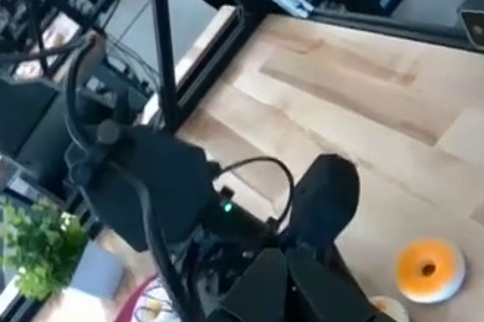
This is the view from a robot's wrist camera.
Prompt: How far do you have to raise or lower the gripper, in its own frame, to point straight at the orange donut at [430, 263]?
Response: 10.9 cm down

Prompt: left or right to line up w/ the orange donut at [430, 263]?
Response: right

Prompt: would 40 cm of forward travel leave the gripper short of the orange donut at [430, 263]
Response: no

